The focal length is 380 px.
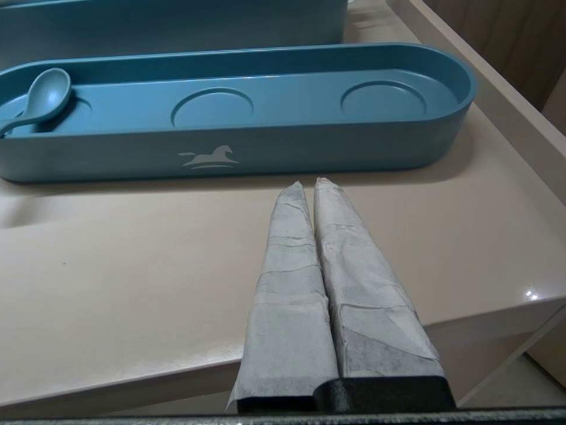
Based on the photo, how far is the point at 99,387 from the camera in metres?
0.205

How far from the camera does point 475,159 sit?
303 mm

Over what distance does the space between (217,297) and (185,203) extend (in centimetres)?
8.5

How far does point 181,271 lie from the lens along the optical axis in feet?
0.819

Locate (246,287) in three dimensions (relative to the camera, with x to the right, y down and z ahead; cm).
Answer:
(-2.3, 4.7, 23.9)

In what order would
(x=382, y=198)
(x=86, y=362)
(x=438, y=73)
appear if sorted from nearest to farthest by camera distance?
1. (x=86, y=362)
2. (x=382, y=198)
3. (x=438, y=73)

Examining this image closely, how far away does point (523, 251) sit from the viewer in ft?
0.809

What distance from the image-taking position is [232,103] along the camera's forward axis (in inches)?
12.96

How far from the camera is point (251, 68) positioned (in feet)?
1.123

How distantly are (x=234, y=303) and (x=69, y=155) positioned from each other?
16.9cm

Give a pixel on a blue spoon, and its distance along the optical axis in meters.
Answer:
[29,106], 0.325 meters

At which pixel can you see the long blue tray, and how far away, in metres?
[209, 154], 0.282 metres

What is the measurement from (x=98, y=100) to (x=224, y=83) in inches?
4.50

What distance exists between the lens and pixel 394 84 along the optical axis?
331 millimetres

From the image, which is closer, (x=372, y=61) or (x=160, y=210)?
(x=160, y=210)

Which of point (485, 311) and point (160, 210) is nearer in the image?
point (485, 311)

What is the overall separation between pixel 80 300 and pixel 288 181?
165mm

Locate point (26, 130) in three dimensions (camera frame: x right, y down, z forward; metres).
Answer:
(-0.207, -0.066, 0.305)

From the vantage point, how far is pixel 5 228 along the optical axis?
0.928ft
